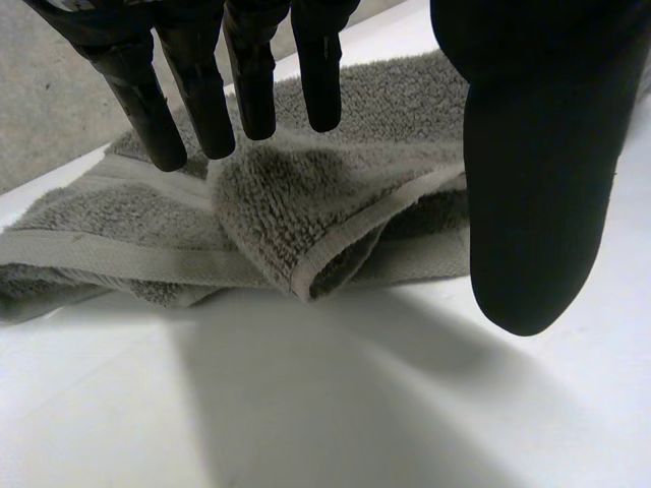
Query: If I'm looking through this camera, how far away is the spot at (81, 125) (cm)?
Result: ~59.3 centimetres
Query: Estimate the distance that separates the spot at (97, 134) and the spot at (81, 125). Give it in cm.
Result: ~2.3 centimetres
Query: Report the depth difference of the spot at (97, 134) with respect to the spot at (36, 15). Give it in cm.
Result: ~8.1 centimetres
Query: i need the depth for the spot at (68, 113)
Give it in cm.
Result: ~57.9 centimetres
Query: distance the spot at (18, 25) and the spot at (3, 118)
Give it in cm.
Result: ~12.2 centimetres
